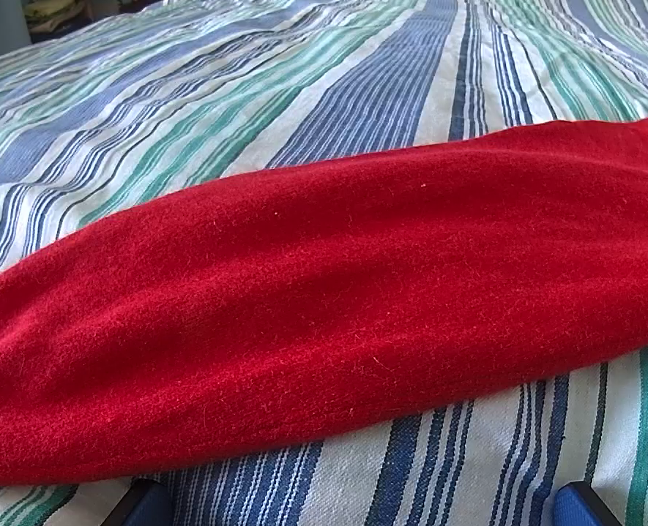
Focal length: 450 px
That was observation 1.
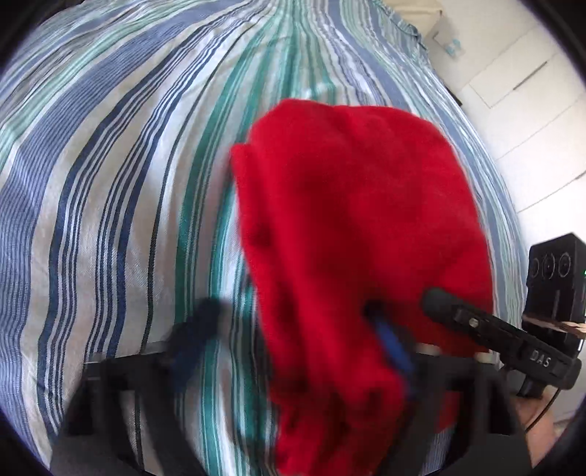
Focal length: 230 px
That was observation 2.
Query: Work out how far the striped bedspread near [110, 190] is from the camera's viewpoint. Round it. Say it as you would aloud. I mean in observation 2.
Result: nine centimetres
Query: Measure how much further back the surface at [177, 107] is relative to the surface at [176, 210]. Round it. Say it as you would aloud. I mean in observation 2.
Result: two centimetres
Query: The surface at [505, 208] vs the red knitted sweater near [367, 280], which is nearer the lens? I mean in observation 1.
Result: the red knitted sweater near [367, 280]
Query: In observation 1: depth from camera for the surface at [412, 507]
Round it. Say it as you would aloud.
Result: eight centimetres
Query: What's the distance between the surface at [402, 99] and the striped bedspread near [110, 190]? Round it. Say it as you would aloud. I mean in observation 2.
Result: thirty-nine centimetres
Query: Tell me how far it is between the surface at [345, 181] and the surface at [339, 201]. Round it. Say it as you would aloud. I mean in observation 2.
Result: one centimetre
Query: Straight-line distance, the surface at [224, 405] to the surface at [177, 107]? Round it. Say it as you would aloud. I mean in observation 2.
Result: seventeen centimetres
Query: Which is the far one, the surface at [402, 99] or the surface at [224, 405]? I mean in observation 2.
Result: the surface at [402, 99]
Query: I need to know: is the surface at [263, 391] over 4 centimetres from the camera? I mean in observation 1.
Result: yes
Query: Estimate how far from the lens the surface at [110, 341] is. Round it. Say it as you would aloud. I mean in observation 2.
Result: seven centimetres
